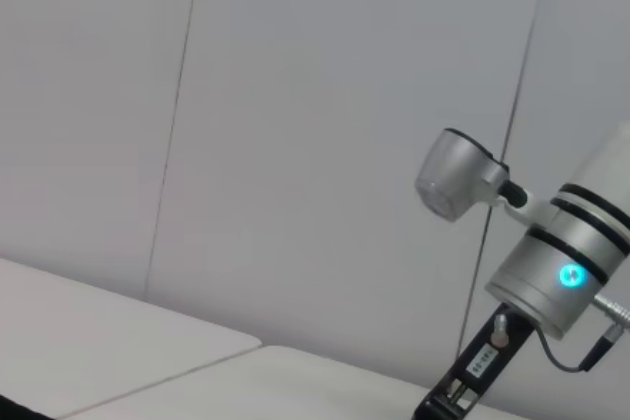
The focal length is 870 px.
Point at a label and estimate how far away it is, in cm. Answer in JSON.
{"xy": [479, 365], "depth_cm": 50.9}
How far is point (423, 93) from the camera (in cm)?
84.9
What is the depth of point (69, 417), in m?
0.63
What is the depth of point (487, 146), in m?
0.82
